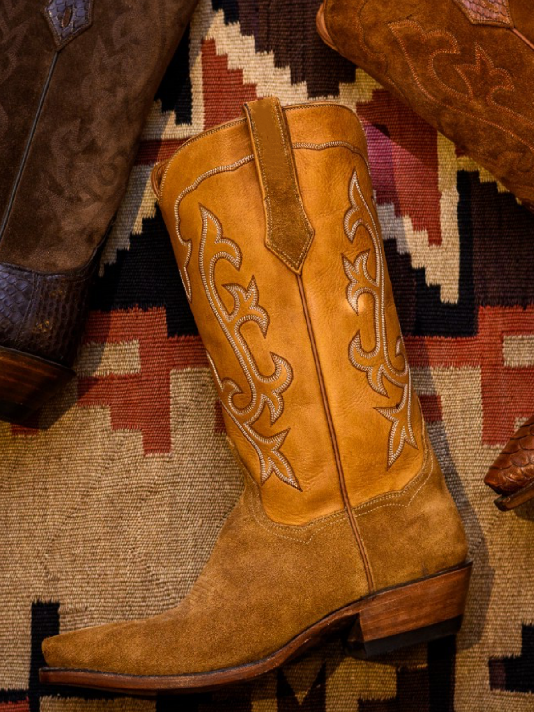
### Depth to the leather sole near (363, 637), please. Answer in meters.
0.766 meters from the camera.

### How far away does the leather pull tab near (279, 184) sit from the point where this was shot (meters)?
Estimated at 0.752 meters.

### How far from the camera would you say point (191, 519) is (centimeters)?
Around 84.6 centimeters.

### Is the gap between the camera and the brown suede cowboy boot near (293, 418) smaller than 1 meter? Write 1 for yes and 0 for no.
1

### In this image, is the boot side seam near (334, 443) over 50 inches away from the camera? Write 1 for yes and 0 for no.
0

